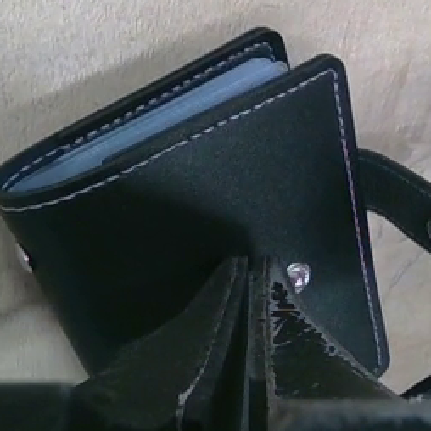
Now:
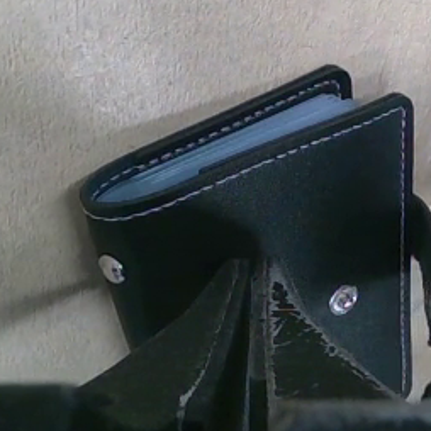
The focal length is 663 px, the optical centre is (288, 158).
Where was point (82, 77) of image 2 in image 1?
[42, 28]
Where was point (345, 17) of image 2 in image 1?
out of view
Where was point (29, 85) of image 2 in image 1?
out of view
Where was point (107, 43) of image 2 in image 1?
out of view
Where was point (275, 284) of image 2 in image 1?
on the gripper
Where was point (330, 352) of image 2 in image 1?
on the gripper
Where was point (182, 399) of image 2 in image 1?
on the gripper
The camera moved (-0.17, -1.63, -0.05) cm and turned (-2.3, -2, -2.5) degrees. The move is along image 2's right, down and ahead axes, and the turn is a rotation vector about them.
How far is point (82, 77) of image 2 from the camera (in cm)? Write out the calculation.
Same point in image 1: (42, 28)
Lens distortion: small
With the camera's turn undone = (42, 28) rotated by (2.3, 2, 2.5) degrees = (72, -8)
Shift in y = -8 − 77 = -85 px
Pixels from centre = -8 − 158 = -166 px
Depth = (focal length × move down − pixels from centre × move ahead) ÷ shift = (663 × (-1.63) − (-166) × (-0.05)) ÷ (-85) = (-1080.69 − 8.3) ÷ (-85) = -1088.99 ÷ (-85) = 12.8 cm
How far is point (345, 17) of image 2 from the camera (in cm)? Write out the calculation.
Same point in image 1: out of view, so can't triangulate
Depth ≈ 16.0 cm
